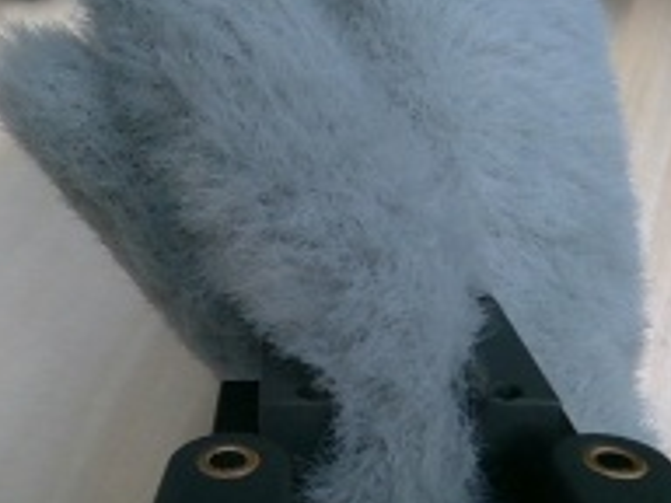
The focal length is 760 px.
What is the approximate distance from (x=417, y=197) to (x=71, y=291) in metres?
0.127

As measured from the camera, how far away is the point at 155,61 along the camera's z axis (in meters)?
0.093

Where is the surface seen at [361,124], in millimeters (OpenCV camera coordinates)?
(3, -16, 97)

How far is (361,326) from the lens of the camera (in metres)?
0.089

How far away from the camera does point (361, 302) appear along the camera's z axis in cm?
8.9

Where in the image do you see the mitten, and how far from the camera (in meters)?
(354,137), 0.095 meters

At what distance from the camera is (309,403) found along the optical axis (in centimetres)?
8.5

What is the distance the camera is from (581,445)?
7.6 centimetres

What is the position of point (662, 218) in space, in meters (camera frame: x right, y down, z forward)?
(0.103, -0.010, 0.243)

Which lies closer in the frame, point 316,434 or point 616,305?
point 316,434

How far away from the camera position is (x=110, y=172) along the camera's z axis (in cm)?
9.8

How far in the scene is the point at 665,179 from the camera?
250 millimetres

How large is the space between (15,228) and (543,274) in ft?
0.465

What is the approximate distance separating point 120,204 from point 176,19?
0.024 metres

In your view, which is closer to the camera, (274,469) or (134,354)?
(274,469)

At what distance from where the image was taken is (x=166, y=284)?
0.329 ft

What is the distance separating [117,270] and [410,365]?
13.0cm

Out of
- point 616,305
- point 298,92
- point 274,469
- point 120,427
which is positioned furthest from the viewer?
point 120,427
